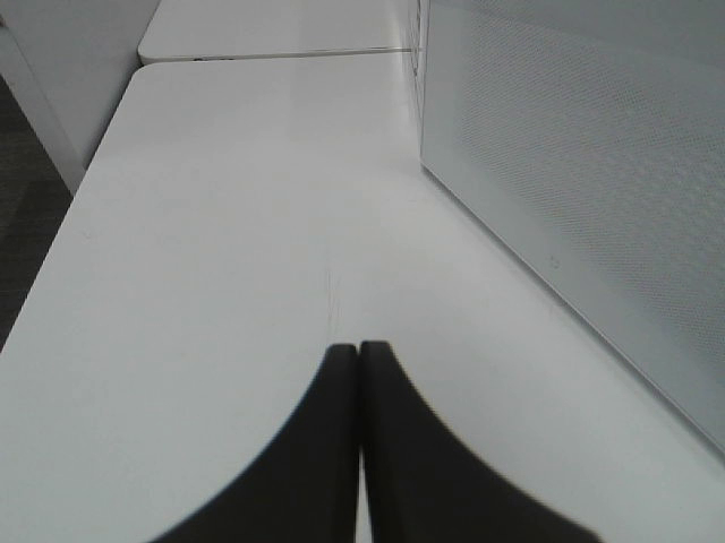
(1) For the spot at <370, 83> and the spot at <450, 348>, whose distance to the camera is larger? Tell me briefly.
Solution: That would be the spot at <370, 83>.
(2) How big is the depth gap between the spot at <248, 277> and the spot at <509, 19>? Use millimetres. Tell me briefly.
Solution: My estimate is 108 mm.
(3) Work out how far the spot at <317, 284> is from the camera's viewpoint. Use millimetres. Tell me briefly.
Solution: I'd estimate 450 mm.
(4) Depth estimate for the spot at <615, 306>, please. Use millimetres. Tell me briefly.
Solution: Depth: 371 mm.
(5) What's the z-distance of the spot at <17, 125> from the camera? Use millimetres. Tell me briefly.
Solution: Depth: 1838 mm.
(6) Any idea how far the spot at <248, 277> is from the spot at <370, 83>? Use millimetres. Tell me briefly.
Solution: It comes to 306 mm.
